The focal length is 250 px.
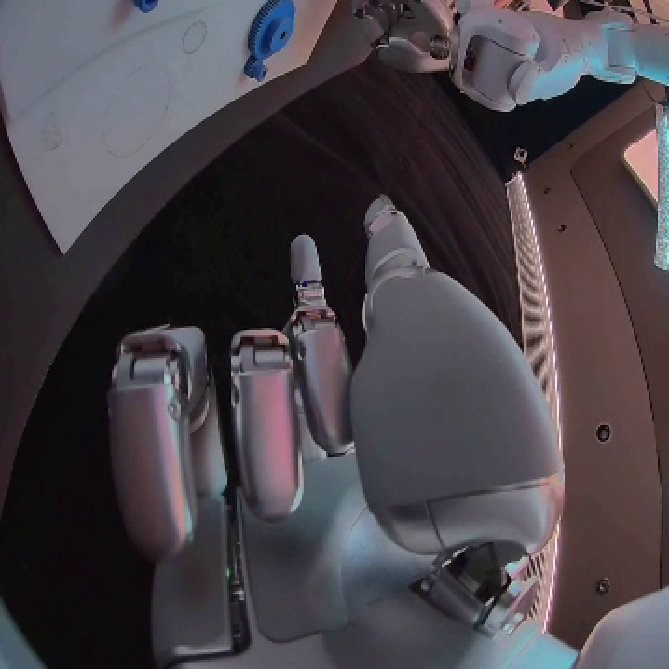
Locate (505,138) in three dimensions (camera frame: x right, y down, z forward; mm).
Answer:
(1953, -1803, 2096)

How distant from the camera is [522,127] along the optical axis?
191.7 centimetres

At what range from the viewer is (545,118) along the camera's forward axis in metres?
1.700

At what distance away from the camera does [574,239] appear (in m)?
1.281

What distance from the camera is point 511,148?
2133 millimetres

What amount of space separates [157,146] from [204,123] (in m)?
0.081

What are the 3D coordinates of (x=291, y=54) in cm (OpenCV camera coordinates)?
(-7.0, -30.5, 26.0)

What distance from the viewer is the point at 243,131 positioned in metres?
0.329

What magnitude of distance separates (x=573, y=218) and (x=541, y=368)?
114.1cm

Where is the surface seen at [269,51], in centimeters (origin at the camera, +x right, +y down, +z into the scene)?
(-7.6, -23.1, 19.0)

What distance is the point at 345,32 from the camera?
0.345m

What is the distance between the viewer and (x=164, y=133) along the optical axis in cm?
17.2

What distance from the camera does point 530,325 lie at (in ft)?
4.598

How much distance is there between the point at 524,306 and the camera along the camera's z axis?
4.954 ft
